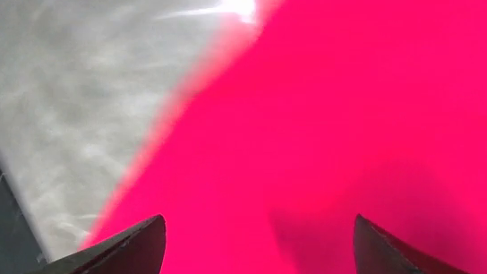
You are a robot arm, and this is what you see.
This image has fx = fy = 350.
Prompt: Does the extended centerline of the gripper come within 4cm of the red cloth at (x=387, y=98)? Return JSON.
Response: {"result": false}

